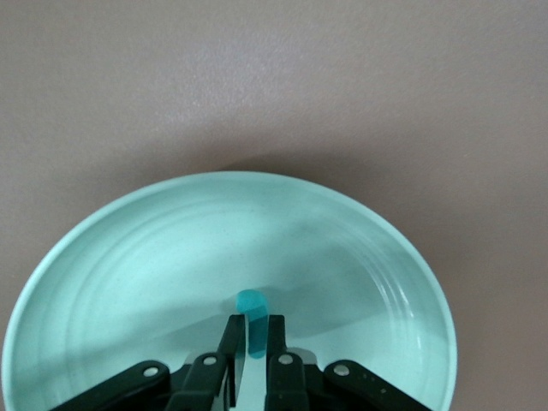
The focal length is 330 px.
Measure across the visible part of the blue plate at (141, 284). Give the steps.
Actual span: about 17.3 cm
Edge pixels: (22, 291), (441, 290)
Span in pixels = sqrt((441 - 22)^2 + (291 - 290)^2) = 419 px
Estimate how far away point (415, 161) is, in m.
0.156
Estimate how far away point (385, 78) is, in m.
0.146
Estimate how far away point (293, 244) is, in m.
0.152
